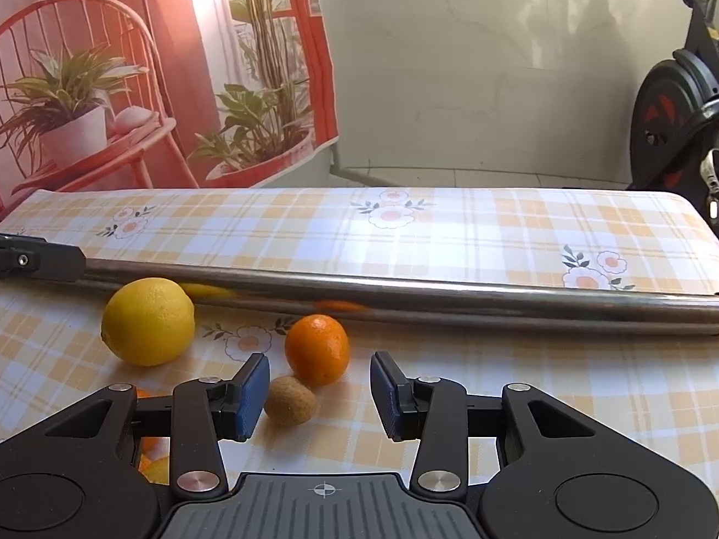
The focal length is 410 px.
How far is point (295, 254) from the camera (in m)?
0.33
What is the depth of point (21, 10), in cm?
47.1
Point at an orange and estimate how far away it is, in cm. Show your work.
Location: (315, 348)
Edges: (306, 316), (328, 383)
Size in pixels = √((328 − 306)² + (383 − 316)²) = 71 px
Actual size ≈ 3.9 cm
Depth = focal length × actual size ÷ size in pixels = 410 × 3.9 ÷ 71 = 22.5 cm
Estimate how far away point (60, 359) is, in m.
0.27
